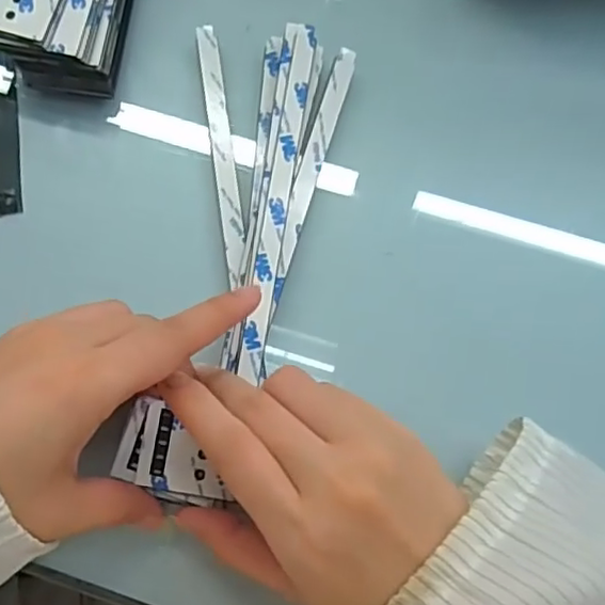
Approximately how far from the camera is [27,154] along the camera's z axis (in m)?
0.314

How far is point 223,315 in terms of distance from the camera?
25.6 cm

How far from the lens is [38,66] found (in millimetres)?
299

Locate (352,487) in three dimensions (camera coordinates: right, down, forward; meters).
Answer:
(0.014, 0.064, 0.225)

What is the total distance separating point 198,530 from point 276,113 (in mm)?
195

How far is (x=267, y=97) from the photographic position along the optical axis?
0.325 metres

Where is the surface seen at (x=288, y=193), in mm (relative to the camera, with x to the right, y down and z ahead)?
(-10, -49, 312)

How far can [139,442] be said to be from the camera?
26.8 cm

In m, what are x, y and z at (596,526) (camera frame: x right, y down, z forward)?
(0.104, 0.083, 0.256)

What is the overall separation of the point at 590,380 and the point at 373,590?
378 mm

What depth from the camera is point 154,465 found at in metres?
0.267

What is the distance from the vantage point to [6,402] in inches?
7.97

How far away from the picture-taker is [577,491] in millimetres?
265

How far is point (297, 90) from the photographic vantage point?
323 mm
